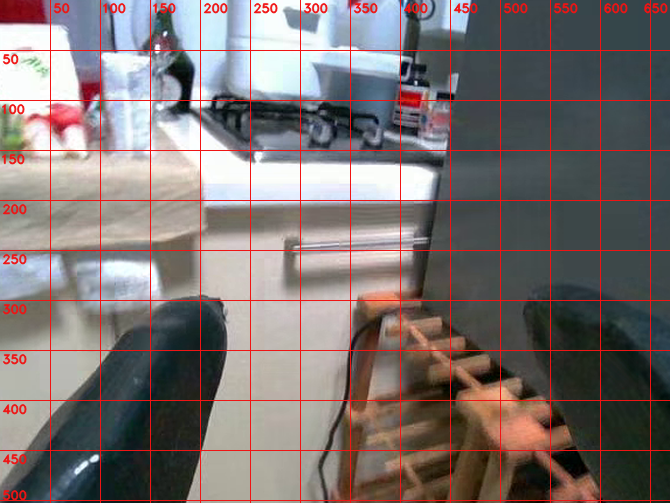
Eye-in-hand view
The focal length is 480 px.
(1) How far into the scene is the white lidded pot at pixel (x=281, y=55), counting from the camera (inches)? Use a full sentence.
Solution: The scene depth at the white lidded pot at pixel (x=281, y=55) is 30.1 in.
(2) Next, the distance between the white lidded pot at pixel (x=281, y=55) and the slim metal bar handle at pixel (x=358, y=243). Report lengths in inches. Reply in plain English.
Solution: Straight-line distance, the white lidded pot at pixel (x=281, y=55) to the slim metal bar handle at pixel (x=358, y=243): 15.0 in.
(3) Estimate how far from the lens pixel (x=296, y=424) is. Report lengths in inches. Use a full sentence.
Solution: Relative to the camera, pixel (x=296, y=424) sits at a depth of 25.5 in.
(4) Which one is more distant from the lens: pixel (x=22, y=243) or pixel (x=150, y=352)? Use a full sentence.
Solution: Between pixel (x=22, y=243) and pixel (x=150, y=352), the more distant from the lens is pixel (x=22, y=243).
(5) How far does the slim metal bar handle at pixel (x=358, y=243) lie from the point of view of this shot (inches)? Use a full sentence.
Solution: The depth of the slim metal bar handle at pixel (x=358, y=243) is 22.3 in.
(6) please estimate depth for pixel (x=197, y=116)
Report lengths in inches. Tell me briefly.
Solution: In camera coordinates, pixel (x=197, y=116) has a depth of 30.4 in.
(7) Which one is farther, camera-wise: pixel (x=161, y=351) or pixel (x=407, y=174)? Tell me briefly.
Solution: For pixel (x=161, y=351) versus pixel (x=407, y=174), the deeper object is pixel (x=407, y=174).
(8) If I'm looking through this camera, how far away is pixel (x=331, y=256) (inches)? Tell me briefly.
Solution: The scene depth at pixel (x=331, y=256) is 22.5 in.
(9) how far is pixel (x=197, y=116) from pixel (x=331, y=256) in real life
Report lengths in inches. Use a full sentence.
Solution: The segment joining pixel (x=331, y=256) and pixel (x=197, y=116) has a length of 14.6 in.
